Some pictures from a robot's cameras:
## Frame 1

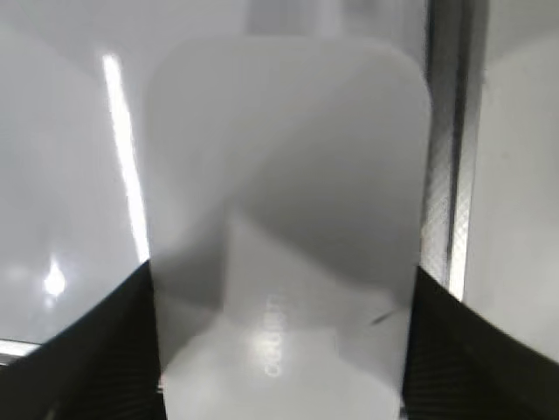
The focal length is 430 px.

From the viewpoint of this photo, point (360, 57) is 8.4 centimetres away.
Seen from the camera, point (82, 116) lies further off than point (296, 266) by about 9.2 centimetres.
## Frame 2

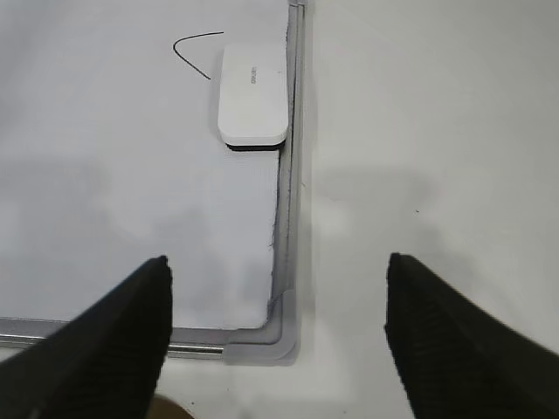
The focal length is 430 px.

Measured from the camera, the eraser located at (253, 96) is 39.6 centimetres away.
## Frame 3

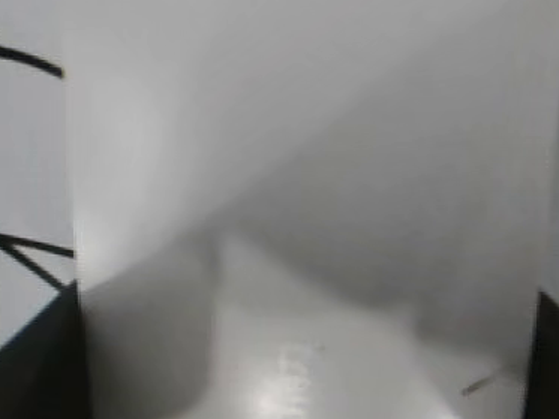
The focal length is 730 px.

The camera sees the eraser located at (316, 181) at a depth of 9.1 centimetres.
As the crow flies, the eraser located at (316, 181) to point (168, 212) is 2.0 centimetres.
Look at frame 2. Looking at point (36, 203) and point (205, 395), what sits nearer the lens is point (205, 395).
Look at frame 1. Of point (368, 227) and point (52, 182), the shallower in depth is point (368, 227).
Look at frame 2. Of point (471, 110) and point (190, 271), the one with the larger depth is point (471, 110).
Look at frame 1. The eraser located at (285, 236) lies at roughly 9.1 centimetres from the camera.
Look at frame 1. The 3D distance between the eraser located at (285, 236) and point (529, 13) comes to 11.6 centimetres.
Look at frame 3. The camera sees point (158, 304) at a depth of 9.9 centimetres.
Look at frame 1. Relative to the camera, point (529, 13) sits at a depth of 14.1 centimetres.
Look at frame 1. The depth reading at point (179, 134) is 8.9 centimetres.
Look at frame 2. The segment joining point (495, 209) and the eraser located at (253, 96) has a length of 23.1 centimetres.
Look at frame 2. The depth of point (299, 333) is 29.9 centimetres.
